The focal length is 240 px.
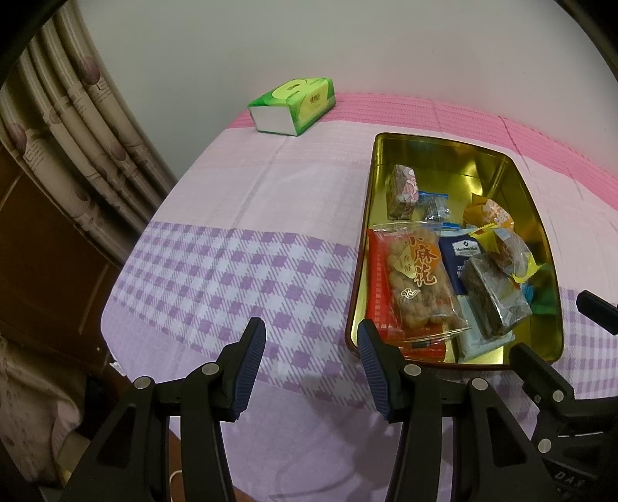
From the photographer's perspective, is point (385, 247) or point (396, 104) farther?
point (396, 104)

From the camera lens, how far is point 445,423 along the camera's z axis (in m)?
0.127

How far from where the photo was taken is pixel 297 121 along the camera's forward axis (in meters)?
0.326

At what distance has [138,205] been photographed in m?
0.730

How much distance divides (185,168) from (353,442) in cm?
98.6

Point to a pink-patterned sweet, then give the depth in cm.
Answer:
(404, 189), 20.7 cm

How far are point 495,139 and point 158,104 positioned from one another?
35.68 inches

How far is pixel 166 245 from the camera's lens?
0.277 metres

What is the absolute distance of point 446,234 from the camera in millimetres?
191

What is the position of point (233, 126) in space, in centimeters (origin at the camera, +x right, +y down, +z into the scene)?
(-15.9, -28.2, 42.0)

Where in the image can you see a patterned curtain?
[65,127]

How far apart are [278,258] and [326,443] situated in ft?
0.556

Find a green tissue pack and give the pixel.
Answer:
(294, 107)

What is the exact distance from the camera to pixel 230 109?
525 mm

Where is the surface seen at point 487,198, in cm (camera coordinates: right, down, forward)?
(17.1, -6.1, 17.7)

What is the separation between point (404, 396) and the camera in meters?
0.065

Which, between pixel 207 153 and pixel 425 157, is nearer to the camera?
pixel 425 157

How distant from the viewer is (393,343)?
13.6 centimetres

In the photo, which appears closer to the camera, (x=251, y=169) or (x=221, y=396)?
(x=221, y=396)

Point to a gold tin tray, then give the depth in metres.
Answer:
(444,151), 0.224 metres

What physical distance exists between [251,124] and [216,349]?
1.363 ft
